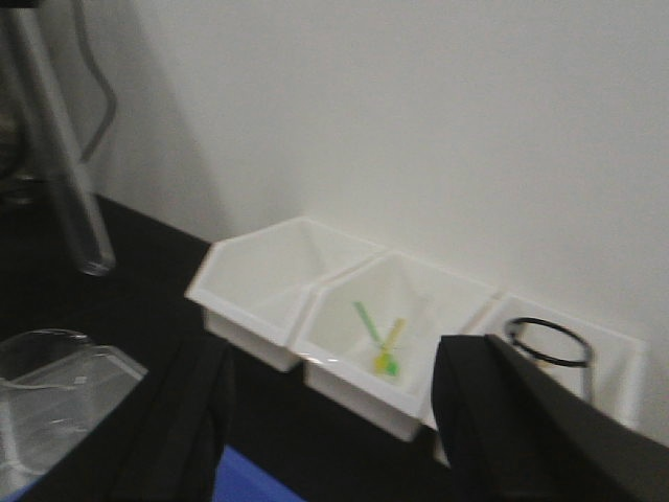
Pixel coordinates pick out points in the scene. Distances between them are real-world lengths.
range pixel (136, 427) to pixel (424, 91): 634 millimeters
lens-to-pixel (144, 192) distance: 1016 millimeters
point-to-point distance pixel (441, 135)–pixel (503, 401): 602 millimeters
